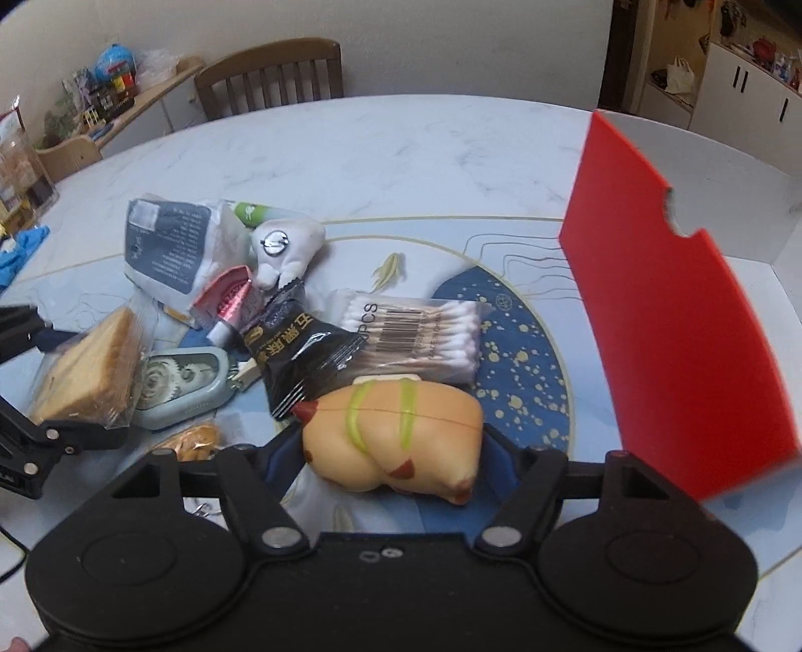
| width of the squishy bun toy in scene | 4 centimeters |
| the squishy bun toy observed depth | 12 centimeters |
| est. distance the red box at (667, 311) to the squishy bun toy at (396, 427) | 13 centimeters |
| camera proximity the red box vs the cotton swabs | the red box |
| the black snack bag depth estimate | 17 centimeters |
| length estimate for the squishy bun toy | 6 centimeters |
